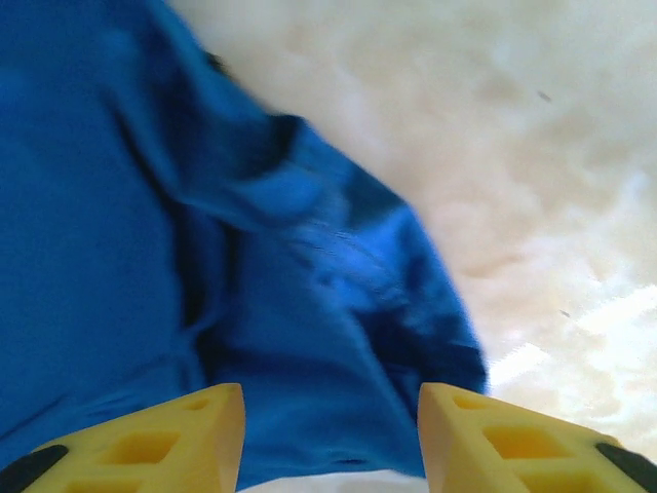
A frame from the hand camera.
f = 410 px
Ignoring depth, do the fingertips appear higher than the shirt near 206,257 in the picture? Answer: no
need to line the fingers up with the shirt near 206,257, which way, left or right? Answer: left
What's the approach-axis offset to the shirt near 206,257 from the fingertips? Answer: approximately 8.9 cm
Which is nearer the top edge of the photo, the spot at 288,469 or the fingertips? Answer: the fingertips
